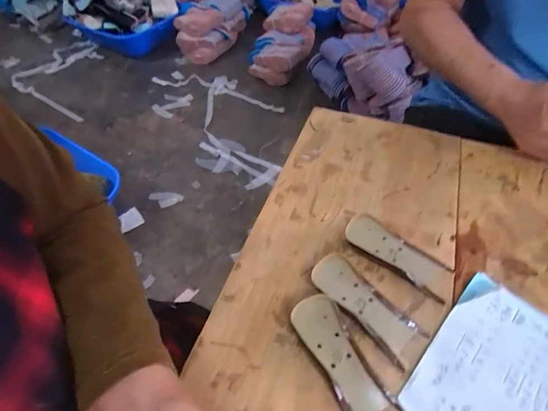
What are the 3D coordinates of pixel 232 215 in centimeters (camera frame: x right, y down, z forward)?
(-15.8, 4.0, 132.4)

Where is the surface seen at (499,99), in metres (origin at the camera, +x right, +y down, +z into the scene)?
(0.325, -0.152, 0.498)

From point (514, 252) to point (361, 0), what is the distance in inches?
77.61

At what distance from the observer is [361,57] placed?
62.77 inches

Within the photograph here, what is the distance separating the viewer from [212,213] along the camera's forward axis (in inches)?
52.57

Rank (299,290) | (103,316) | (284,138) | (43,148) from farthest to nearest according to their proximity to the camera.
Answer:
(284,138) → (299,290) → (43,148) → (103,316)

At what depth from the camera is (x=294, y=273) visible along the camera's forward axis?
0.387 meters

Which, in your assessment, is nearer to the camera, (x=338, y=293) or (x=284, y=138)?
(x=338, y=293)

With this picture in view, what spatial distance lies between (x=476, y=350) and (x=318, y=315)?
0.156 meters

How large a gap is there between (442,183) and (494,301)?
0.574ft

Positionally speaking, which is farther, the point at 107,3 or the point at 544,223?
the point at 107,3

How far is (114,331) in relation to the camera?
9.07 inches

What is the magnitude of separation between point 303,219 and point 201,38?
176.6cm

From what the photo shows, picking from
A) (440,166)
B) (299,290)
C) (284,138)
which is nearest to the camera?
(299,290)

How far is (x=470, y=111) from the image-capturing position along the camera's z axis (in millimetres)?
719

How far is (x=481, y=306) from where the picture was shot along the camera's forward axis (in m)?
0.358

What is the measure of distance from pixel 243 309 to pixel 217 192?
3.494 ft

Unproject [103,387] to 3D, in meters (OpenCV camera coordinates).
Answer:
(-0.103, 0.110, 0.210)

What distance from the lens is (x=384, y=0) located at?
7.088 ft

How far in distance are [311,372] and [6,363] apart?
0.775ft

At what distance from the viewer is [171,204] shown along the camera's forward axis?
137.2 cm

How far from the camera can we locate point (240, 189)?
1400mm
